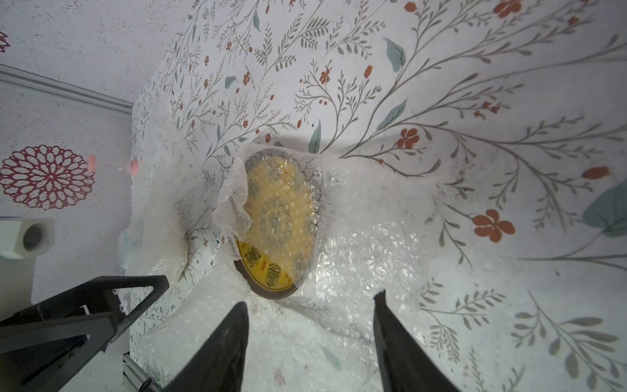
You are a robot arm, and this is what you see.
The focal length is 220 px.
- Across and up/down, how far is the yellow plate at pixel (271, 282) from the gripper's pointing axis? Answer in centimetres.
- left: 4.5 cm; down: 10.3 cm
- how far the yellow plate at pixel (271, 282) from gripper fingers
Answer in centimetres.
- 15.9 cm
